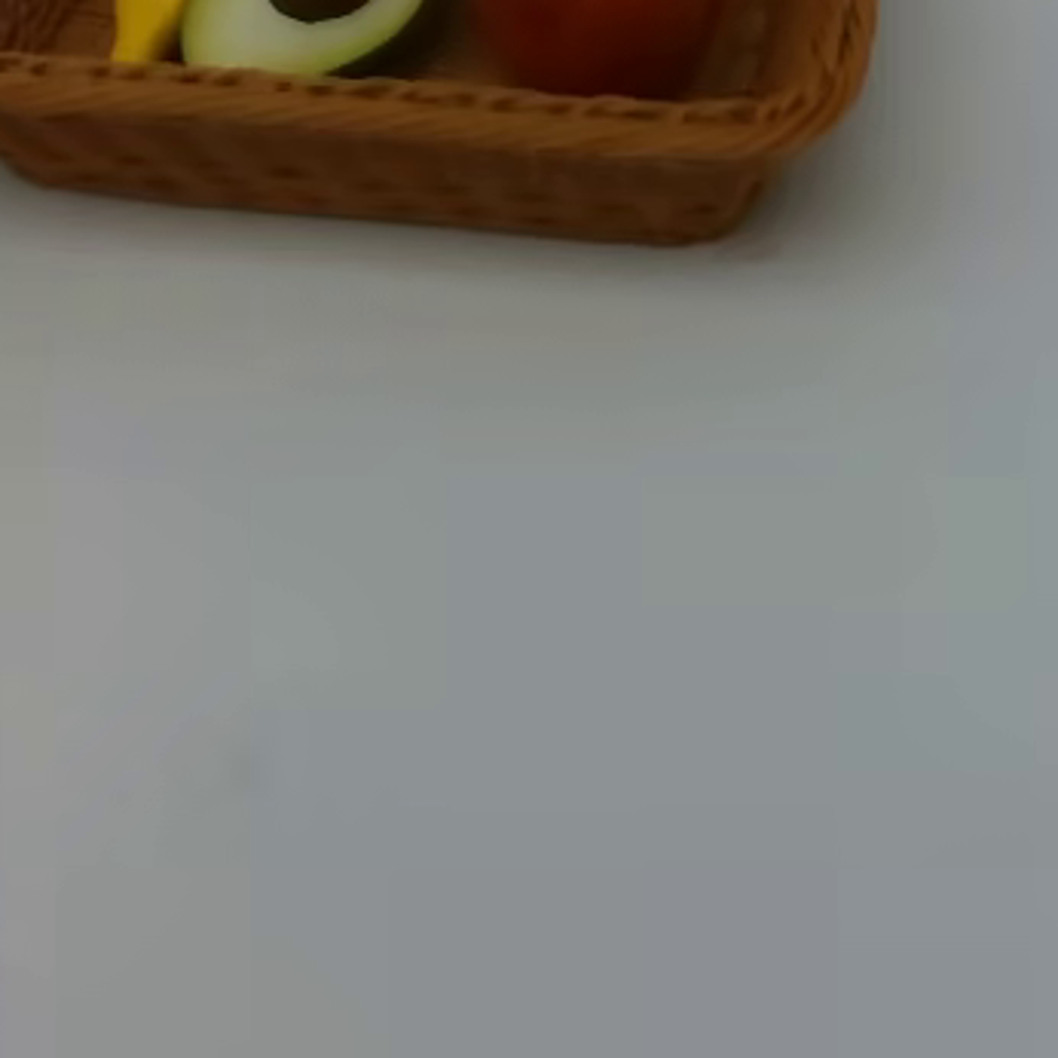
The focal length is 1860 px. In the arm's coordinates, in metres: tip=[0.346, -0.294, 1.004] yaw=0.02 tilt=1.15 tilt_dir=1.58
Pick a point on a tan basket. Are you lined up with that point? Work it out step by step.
Tan basket: pixel (350, 169)
Spot straight below the gripper: below the picture
Error right in the picture ≈ -0.071 m
Error up in the picture ≈ 0.366 m
Picture right, in the arm's axes = (cos(yaw), sin(yaw)) = (cos(0.02), sin(0.02)) = (1.000, 0.020)
Picture up, in the arm's axes = (-sin(yaw), cos(yaw)) = (-0.020, 1.000)
Move = error right × picture right + error up × picture up = -0.071 × (1.000, 0.020) + 0.366 × (-0.020, 1.000) = (-0.078, 0.365) m
Target = tip + move = (0.346, -0.294) + (-0.078, 0.365) = (0.268, 0.071) m
Length of the move = √((-0.078)² + 0.365²) = 0.373 m
Lined up (within 0.02 m)? 0.373 ≥ 0.02, so no
